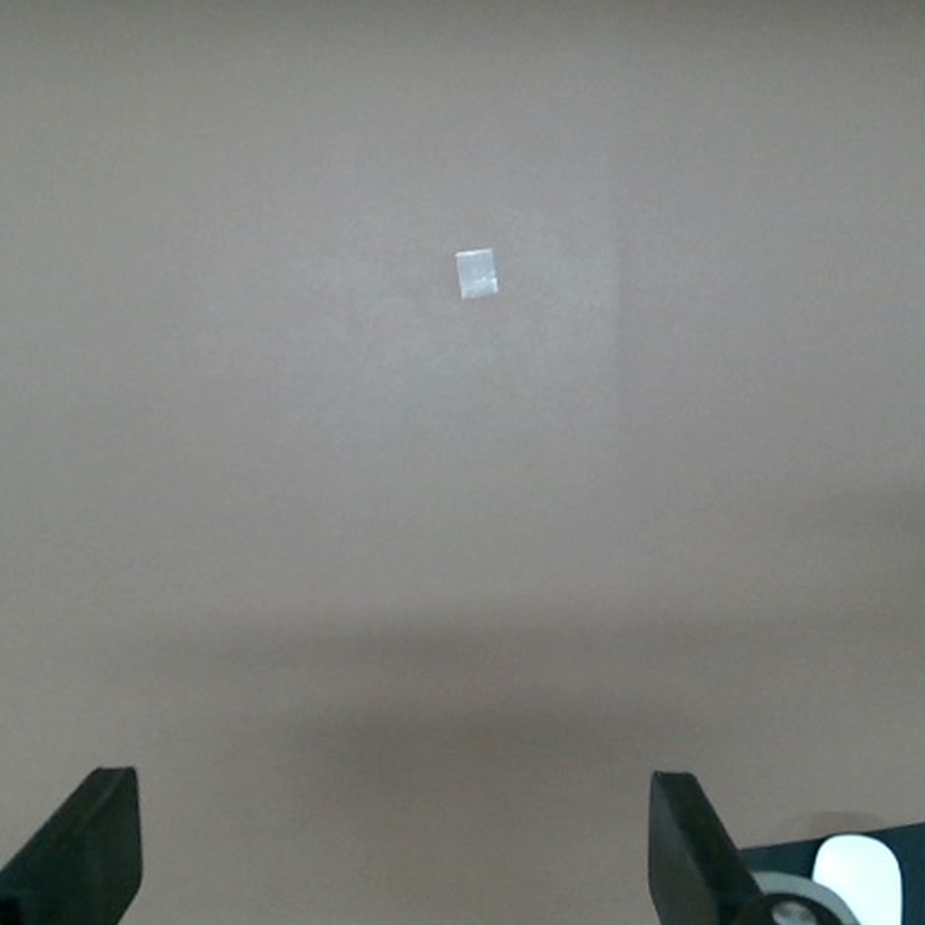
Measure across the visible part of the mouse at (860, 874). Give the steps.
True size ≈ 7.2 cm
Endpoints: (826, 840), (902, 915)
Size in the image = √((902 - 826)² + (915 - 840)²) = 107 px
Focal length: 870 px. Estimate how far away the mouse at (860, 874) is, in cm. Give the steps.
Depth = focal length × true size / size in the image = 870 × 7.2 / 107 = 58.5 cm
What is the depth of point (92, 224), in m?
0.57
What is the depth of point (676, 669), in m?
0.57
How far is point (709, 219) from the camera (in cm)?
56.3
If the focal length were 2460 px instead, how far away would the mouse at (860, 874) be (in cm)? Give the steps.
Depth = focal length × true size / size in the image = 2460 × 7.2 / 107 = 165.5 cm
